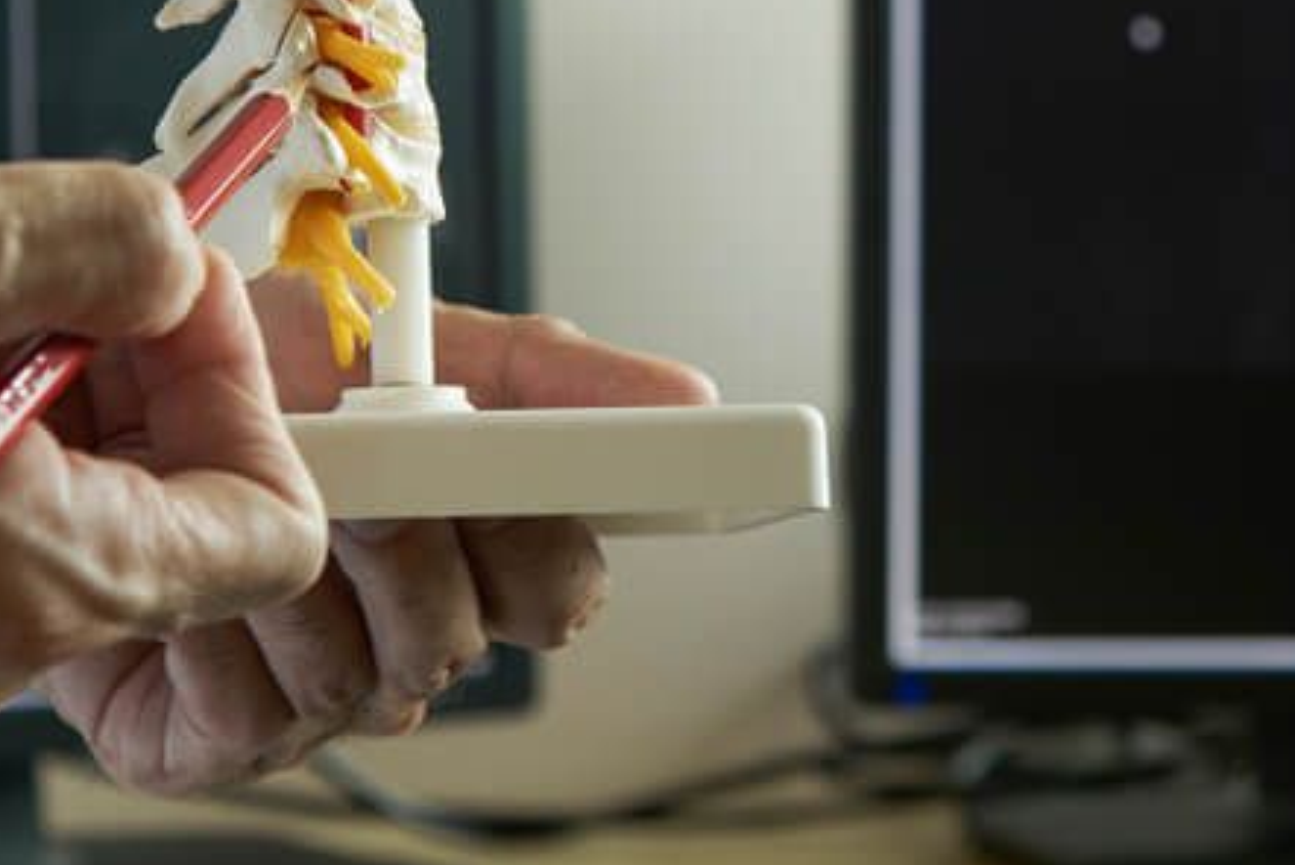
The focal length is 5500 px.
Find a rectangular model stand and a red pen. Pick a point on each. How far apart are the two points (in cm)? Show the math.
Rectangular model stand: pixel (569, 464), depth ≈ 97.3 cm
Red pen: pixel (65, 350), depth ≈ 87.9 cm
Difference across the image ≈ 8.1 cm
Depth difference = 97.3 - 87.9 = 9.4 cm
Total distance = √(difference across the image² + depth difference²) = √(8.1² + 9.4²) = 12.4 cm
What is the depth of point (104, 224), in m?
0.87
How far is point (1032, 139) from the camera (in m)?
1.53
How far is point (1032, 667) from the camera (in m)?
1.53
